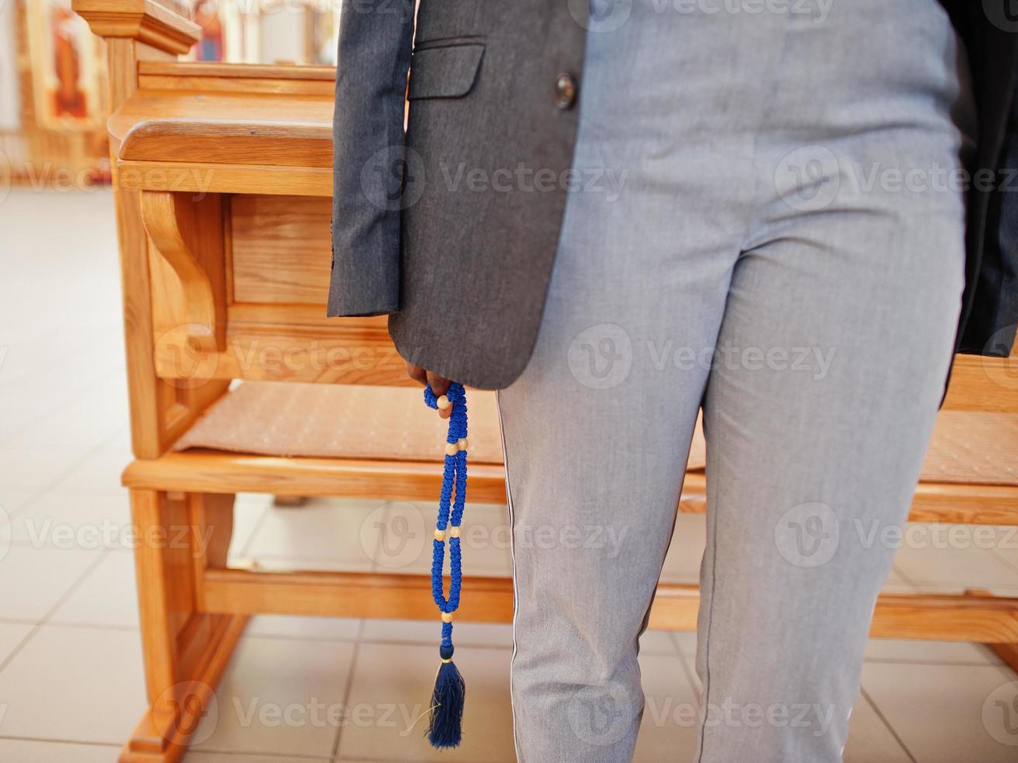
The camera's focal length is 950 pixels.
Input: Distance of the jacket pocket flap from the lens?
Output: Depth: 94.2 centimetres.
